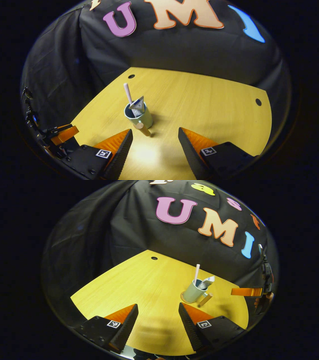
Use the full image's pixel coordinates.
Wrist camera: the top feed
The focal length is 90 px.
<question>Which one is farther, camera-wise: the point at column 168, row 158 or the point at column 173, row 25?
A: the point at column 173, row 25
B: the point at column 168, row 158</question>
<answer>A</answer>
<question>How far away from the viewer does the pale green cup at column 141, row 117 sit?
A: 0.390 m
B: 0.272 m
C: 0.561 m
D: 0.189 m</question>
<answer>B</answer>
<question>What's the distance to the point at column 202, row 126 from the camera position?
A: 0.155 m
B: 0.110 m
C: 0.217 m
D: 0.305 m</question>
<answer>D</answer>
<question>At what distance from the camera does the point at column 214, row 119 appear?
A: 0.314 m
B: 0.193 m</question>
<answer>A</answer>
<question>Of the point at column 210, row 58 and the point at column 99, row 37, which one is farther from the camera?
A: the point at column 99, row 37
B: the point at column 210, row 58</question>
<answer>A</answer>
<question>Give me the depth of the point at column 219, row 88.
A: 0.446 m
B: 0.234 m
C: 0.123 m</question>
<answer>A</answer>
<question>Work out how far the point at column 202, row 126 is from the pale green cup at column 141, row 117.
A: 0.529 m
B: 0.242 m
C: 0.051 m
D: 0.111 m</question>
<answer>B</answer>
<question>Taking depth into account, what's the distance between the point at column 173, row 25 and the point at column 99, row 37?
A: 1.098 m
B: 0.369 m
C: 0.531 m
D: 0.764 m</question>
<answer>C</answer>
